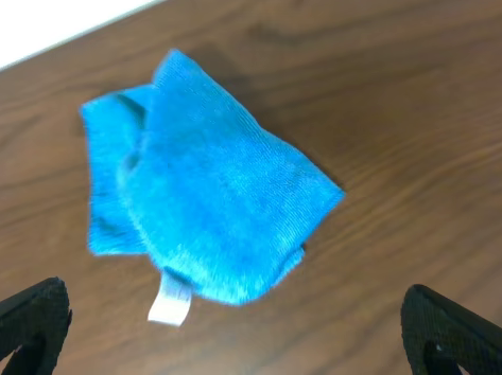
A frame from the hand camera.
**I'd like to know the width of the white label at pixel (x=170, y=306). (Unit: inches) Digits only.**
0.8

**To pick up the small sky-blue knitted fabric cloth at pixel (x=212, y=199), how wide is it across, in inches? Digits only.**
5.3

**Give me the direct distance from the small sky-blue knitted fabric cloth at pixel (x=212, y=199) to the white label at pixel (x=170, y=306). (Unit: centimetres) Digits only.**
7.0

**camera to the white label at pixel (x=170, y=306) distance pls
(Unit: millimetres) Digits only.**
207

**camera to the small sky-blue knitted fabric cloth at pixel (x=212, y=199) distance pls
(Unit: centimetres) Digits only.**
22.0

